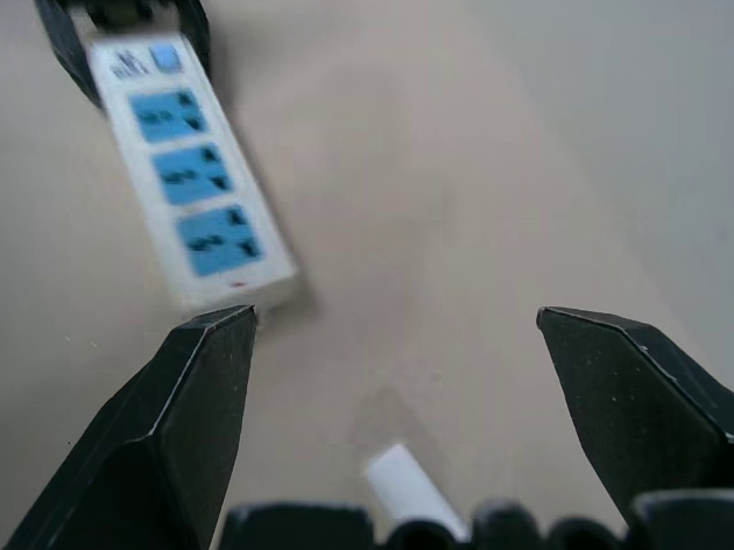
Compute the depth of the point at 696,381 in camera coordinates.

65 millimetres from the camera.

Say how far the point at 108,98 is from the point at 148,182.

approx 58 millimetres

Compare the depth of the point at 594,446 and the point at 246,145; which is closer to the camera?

The point at 594,446, I think.

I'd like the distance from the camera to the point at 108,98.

Approximately 244 millimetres.

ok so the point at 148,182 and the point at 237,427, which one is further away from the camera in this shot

Probably the point at 148,182.

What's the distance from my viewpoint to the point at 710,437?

59 millimetres.

